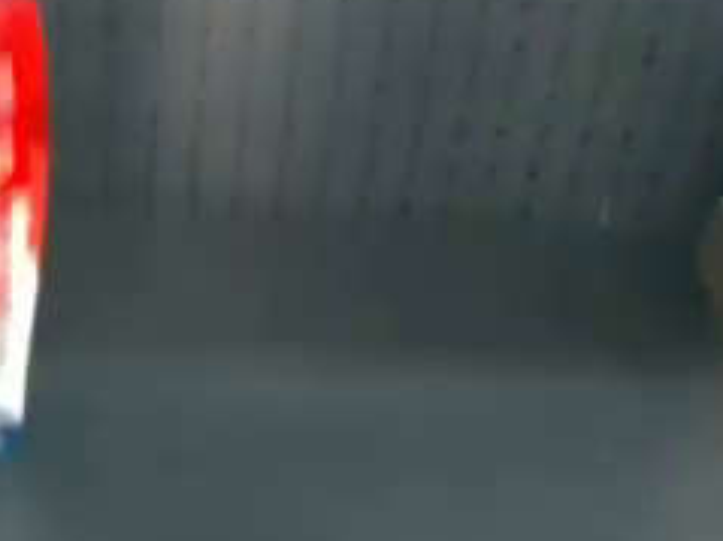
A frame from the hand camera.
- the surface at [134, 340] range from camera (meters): 0.455
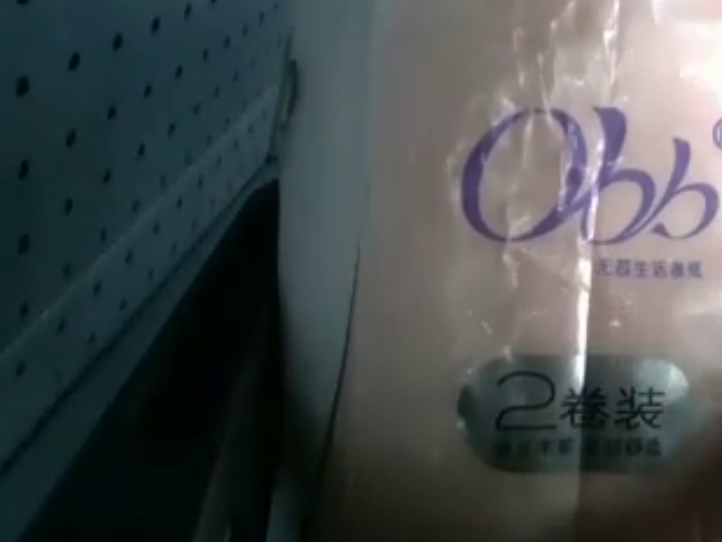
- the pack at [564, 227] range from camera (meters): 0.064
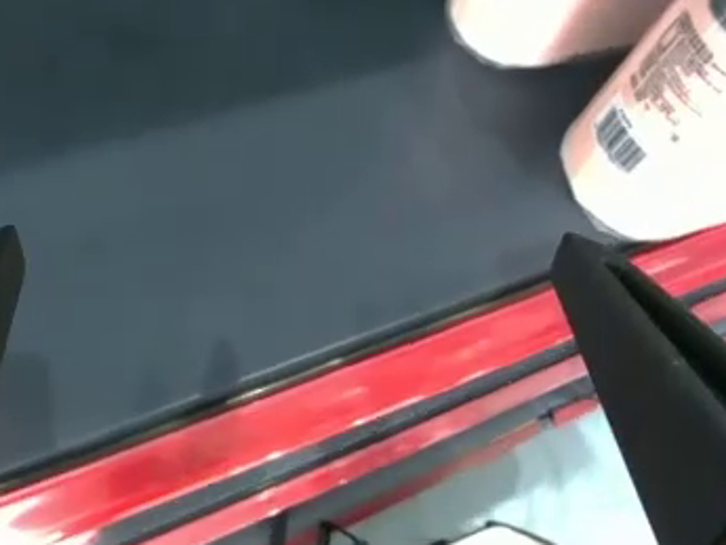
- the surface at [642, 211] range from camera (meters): 0.364
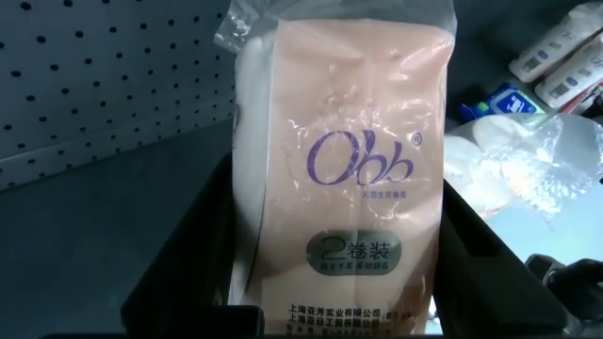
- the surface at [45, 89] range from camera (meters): 0.273
